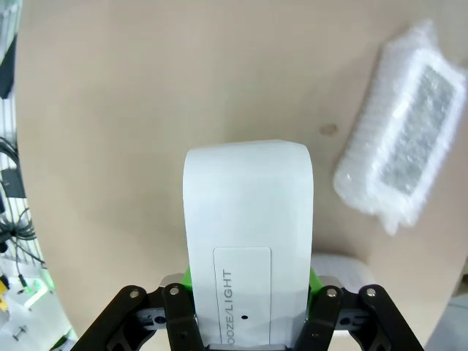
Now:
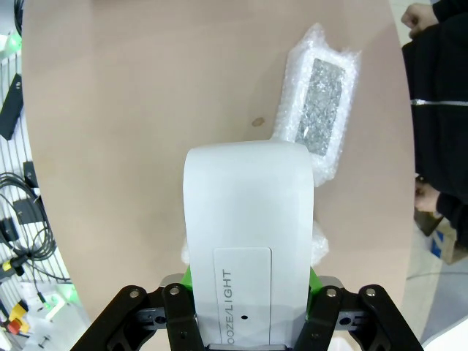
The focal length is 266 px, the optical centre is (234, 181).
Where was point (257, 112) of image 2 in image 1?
[331, 116]
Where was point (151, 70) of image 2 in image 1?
[191, 30]
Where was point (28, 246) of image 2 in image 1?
[14, 222]
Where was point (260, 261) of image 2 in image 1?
moved
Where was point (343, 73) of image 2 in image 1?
[453, 92]
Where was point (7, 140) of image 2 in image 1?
[3, 99]
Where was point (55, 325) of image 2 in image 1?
[34, 315]
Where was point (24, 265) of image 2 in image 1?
[8, 241]
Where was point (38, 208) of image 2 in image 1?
hidden
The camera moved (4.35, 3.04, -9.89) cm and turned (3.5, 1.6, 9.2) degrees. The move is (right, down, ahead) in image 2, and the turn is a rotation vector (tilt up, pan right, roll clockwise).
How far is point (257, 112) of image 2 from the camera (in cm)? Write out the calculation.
Match in image 1: (331, 116)
Lens distortion: too large to triangulate
Depth by eye ~ 33.4 cm
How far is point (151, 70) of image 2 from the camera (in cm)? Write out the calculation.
Match in image 1: (191, 30)
Lens distortion: too large to triangulate
Depth by eye ~ 31.9 cm
